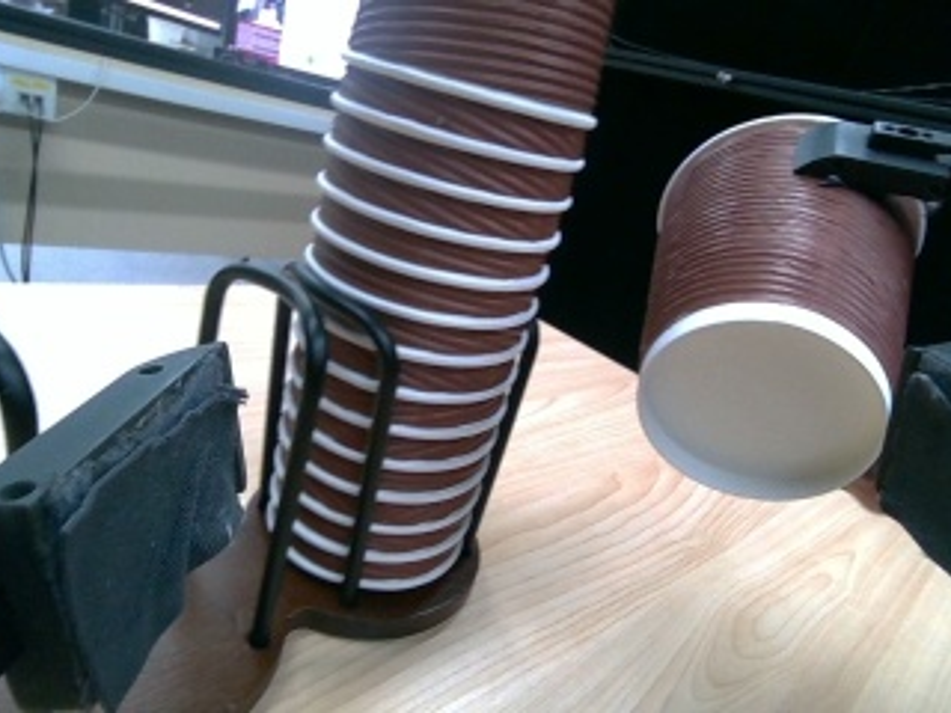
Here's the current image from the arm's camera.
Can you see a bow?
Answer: nope
Find the held cup. Give the pixel, then the depth in cm.
Answer: x=768, y=340, 15.2 cm
